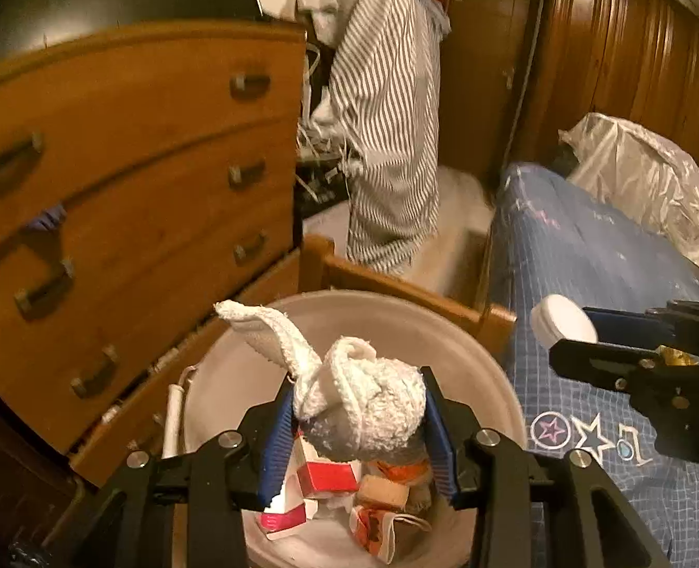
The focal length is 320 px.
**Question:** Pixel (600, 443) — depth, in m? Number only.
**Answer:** 0.203

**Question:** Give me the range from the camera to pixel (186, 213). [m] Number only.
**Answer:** 0.502

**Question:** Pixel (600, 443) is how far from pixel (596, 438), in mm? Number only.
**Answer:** 7

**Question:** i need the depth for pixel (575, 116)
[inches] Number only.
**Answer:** 56.2

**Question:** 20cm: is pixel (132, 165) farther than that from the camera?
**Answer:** yes

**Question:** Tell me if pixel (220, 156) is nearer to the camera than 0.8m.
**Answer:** yes

